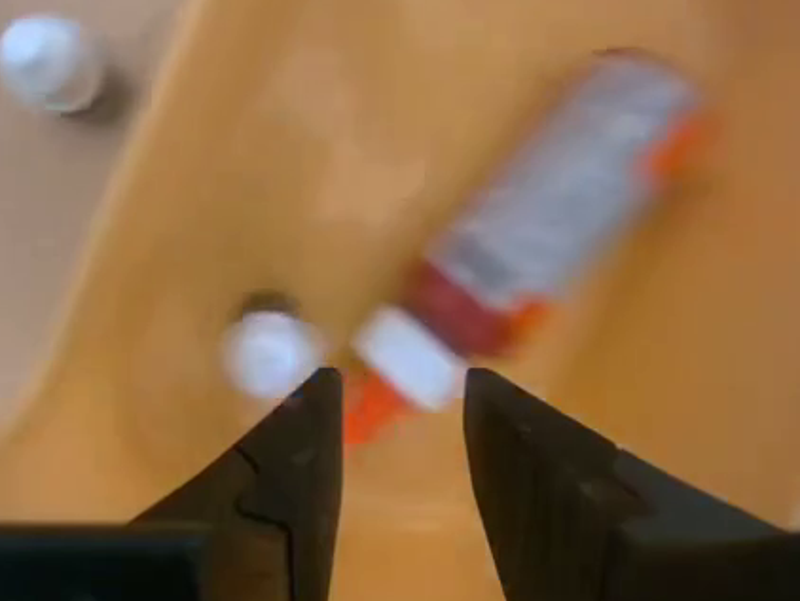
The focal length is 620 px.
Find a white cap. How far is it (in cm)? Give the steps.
Position in the image: (402, 349)
Endpoints: (391, 384), (433, 335)
Size in the image = √((433 - 391)² + (384 - 335)²) = 65 px
Real size ≈ 1.6 cm
Distance from the camera = focal length × real size / size in the image = 620 × 1.6 / 65 = 15.3 cm
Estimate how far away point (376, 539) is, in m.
0.175
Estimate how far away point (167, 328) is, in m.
0.161
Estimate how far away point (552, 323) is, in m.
0.180
